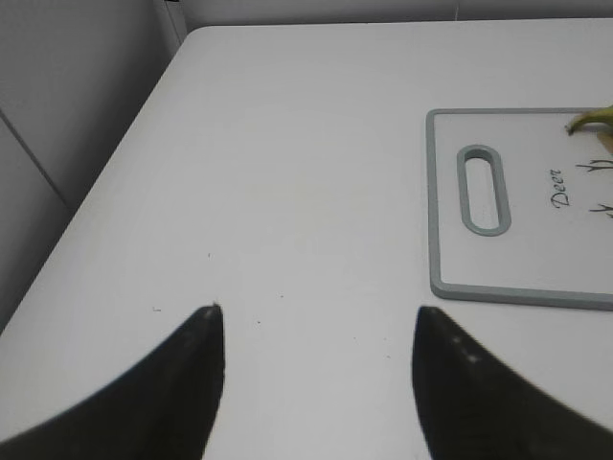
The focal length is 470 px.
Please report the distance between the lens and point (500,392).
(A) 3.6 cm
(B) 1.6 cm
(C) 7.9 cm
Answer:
(C) 7.9 cm
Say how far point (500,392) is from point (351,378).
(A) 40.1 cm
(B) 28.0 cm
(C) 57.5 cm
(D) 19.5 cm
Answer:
(B) 28.0 cm
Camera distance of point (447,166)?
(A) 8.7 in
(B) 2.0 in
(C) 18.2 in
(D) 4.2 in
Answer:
(C) 18.2 in
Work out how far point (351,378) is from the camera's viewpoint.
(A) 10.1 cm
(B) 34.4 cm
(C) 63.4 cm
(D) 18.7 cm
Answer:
(B) 34.4 cm
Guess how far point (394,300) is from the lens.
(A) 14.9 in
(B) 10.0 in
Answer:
(A) 14.9 in
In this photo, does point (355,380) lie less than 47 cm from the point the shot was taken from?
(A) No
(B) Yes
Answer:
(B) Yes
